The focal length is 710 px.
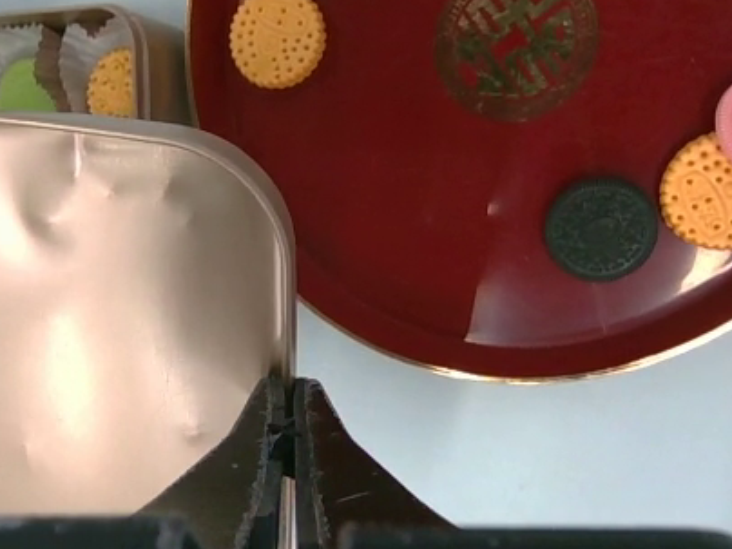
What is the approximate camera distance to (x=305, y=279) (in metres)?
0.351

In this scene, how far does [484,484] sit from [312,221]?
15.8 cm

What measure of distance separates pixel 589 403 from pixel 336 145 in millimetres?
173

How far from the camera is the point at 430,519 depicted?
78 mm

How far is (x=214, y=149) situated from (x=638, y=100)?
24.0cm

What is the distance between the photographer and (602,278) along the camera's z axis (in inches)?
12.54

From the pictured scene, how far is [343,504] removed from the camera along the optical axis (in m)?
0.081

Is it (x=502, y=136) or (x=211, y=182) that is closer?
(x=211, y=182)

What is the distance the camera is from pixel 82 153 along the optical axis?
130mm

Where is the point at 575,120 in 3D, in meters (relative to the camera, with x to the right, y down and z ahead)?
(0.091, -0.067, 0.324)

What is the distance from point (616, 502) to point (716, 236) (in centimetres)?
13.3

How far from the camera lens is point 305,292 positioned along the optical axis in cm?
34.6

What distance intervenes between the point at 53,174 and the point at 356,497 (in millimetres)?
88

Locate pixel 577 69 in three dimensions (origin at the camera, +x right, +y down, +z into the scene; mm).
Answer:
(91, -88, 321)

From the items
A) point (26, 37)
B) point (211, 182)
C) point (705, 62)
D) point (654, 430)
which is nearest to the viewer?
point (211, 182)

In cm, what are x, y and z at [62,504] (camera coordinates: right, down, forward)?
(-7.5, 5.7, 16.6)

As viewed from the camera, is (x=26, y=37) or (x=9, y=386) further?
(x=26, y=37)

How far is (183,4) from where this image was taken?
366 millimetres

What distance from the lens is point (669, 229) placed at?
1.041 ft

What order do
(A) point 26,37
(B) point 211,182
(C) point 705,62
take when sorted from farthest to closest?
(A) point 26,37 → (C) point 705,62 → (B) point 211,182

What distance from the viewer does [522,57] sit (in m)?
0.326

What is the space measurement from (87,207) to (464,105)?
23.3 cm
